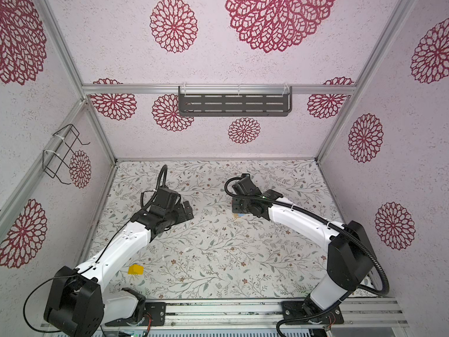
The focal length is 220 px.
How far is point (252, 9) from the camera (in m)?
0.748
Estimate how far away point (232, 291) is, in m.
0.807
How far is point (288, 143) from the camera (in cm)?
121.4
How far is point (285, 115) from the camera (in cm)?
96.0
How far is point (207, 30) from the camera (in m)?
0.795
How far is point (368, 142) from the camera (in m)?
0.919
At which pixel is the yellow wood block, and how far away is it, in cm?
(135, 269), 84.6 cm
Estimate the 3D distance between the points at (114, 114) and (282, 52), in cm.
79.3
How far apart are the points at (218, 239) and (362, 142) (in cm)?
75.8
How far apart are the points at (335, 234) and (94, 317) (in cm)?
52.6
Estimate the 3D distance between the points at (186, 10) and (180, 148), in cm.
63.8
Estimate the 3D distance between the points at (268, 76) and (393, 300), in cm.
98.0
